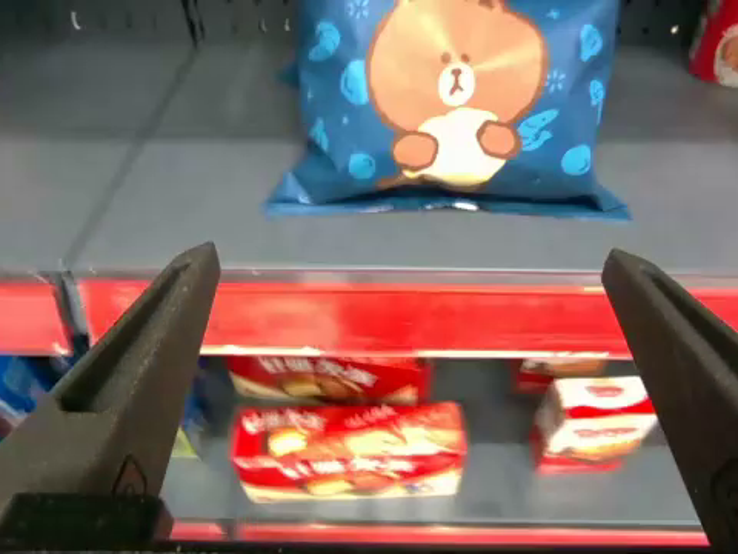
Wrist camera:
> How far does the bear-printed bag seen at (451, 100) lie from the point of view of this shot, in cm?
about 27.2 centimetres
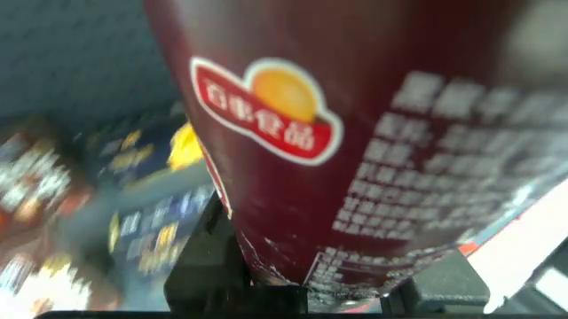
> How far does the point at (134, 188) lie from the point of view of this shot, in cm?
about 46.8 centimetres
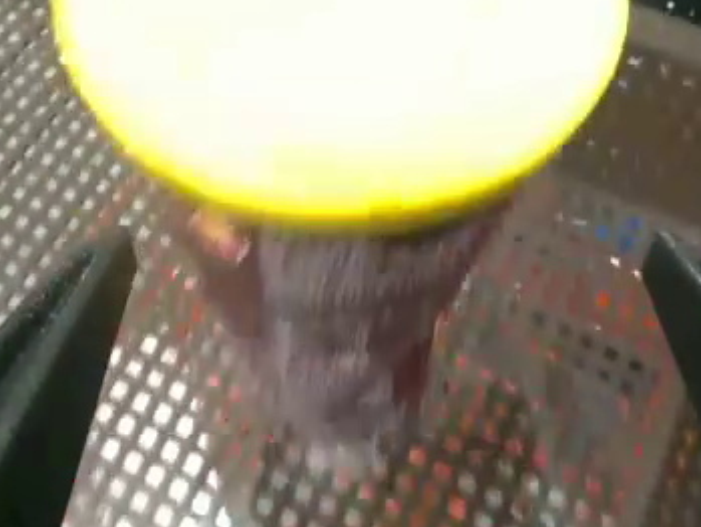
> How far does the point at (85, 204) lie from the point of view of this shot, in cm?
about 33.7 centimetres
